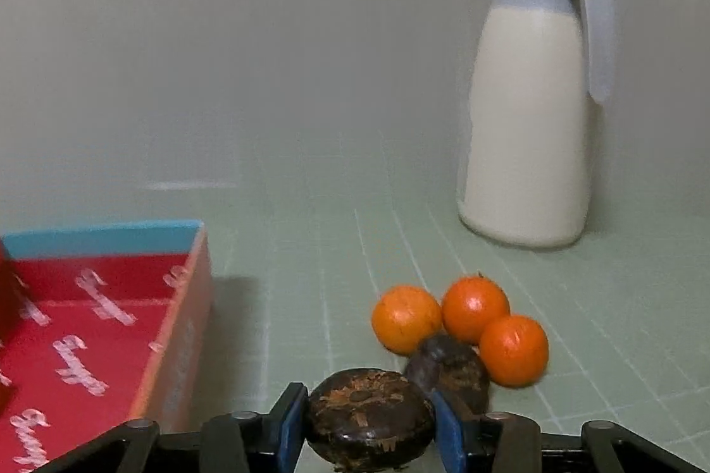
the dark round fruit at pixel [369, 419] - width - 3.5 cm
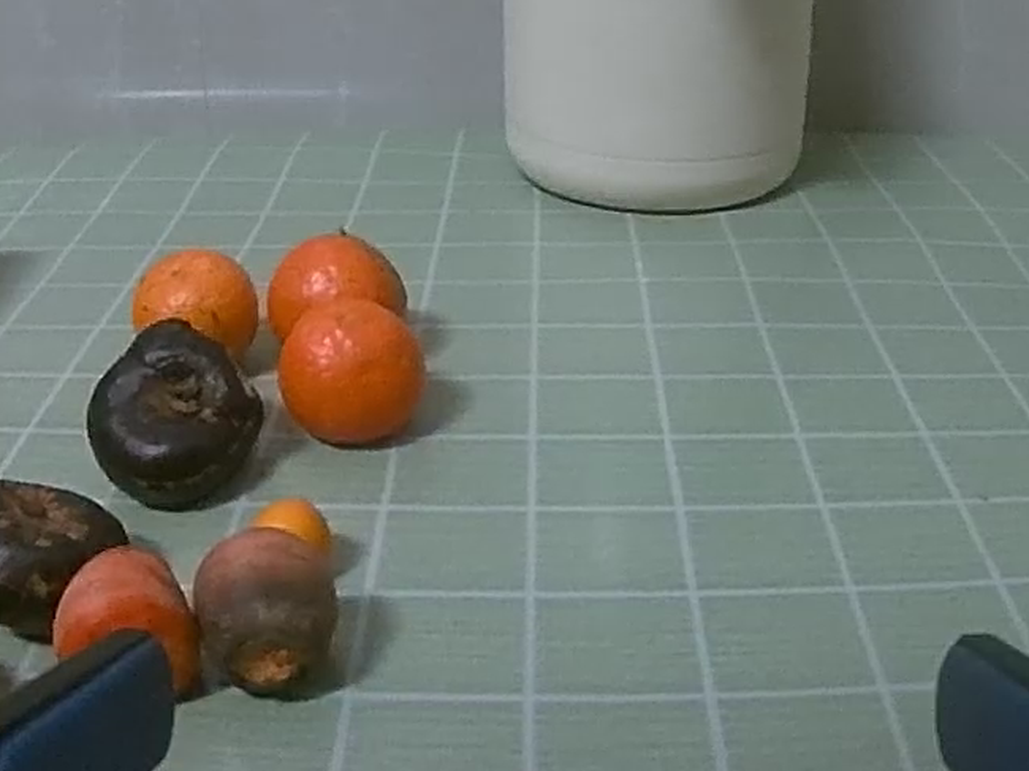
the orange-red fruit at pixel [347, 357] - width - 3.8 cm
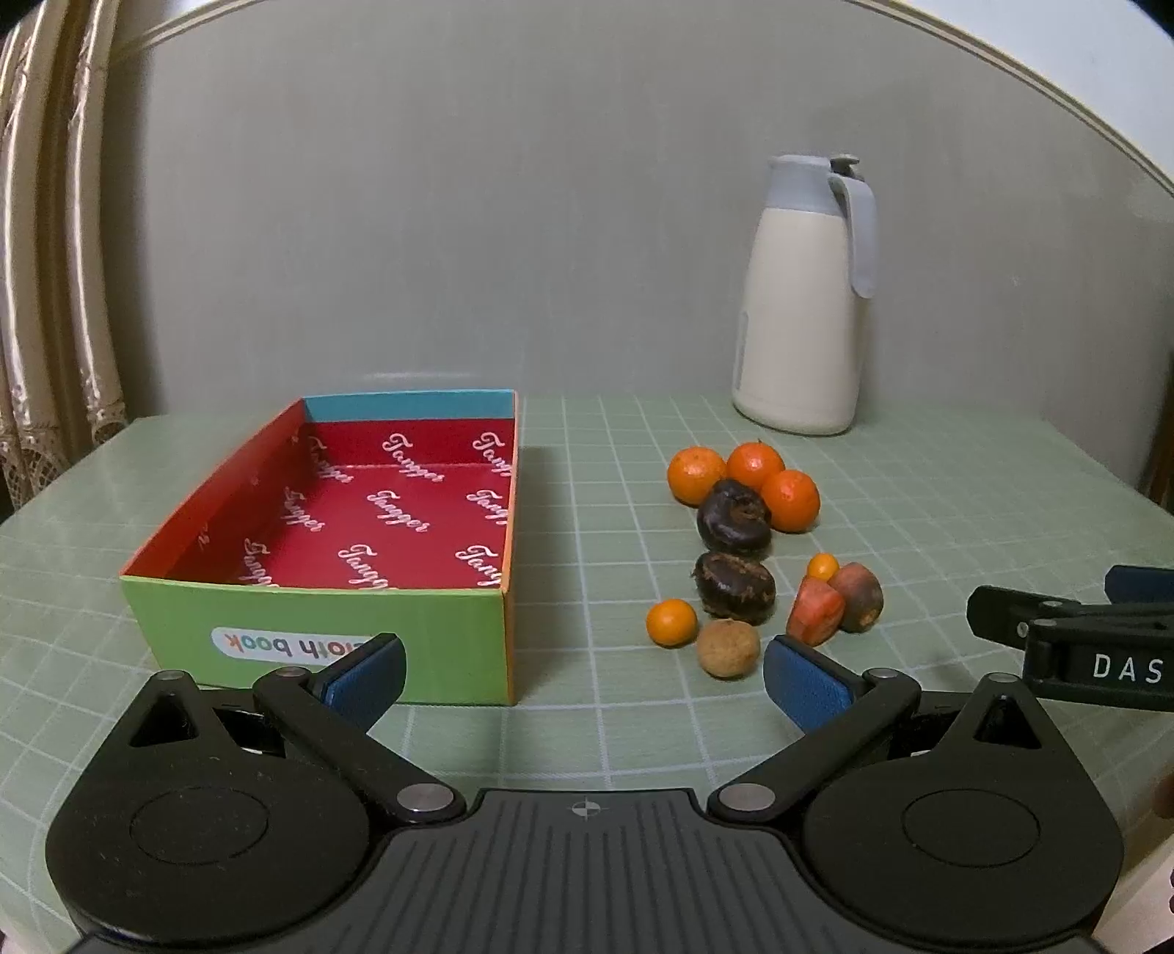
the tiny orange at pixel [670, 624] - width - 2.3 cm
